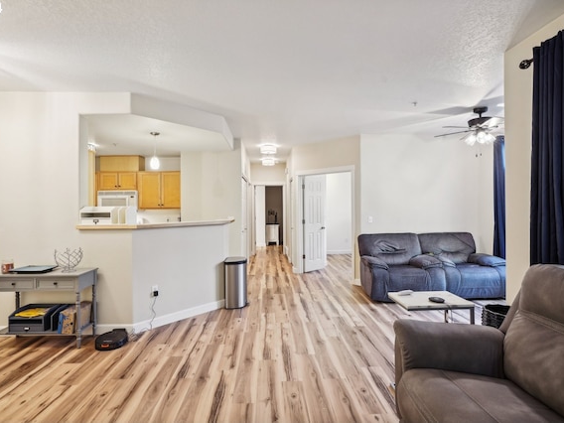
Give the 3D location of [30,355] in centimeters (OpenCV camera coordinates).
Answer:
(-240, 138, 270)

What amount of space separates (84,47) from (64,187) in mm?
1606

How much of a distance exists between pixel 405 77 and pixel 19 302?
475 centimetres

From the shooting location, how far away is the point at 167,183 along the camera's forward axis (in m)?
5.81

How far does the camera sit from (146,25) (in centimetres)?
204

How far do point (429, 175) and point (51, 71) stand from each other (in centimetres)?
562

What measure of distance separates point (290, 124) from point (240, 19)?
269 cm

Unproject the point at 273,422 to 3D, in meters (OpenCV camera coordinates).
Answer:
(-0.06, 1.36, 1.86)

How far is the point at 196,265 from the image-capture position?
3.80 meters

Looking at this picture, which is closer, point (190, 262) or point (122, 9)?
point (122, 9)

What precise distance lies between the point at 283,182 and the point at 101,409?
24.6ft

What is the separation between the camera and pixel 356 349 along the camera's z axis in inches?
113

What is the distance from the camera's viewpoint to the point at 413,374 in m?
1.58

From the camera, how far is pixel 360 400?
209 cm

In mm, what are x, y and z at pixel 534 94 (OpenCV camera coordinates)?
(1800, -832, 2115)

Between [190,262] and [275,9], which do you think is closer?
[275,9]

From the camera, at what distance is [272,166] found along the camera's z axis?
8995 millimetres

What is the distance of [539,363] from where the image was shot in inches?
56.3

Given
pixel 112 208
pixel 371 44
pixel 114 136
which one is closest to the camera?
pixel 371 44

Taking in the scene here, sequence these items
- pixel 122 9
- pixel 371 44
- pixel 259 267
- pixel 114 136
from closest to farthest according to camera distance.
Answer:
pixel 122 9, pixel 371 44, pixel 114 136, pixel 259 267

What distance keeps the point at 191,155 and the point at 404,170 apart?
4.03 metres

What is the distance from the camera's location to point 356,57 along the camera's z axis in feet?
8.36
